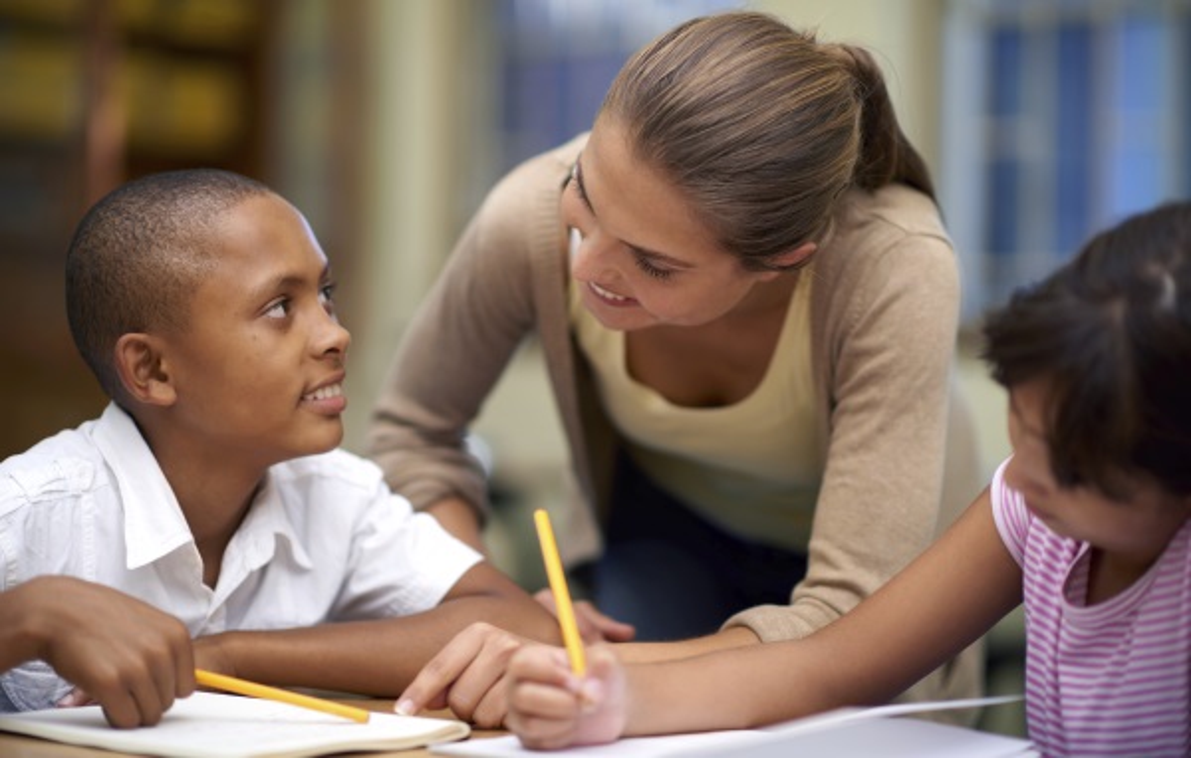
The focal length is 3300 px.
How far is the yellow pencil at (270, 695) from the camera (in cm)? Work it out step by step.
Edges: (194, 676), (369, 718)
True size parallel to the image plane ≈ 9.8 cm
Size in the image = √((369 − 194)² + (718 − 676)²) = 180 px
Depth = focal length × true size / size in the image = 3300 × 9.8 / 180 = 179.7 cm
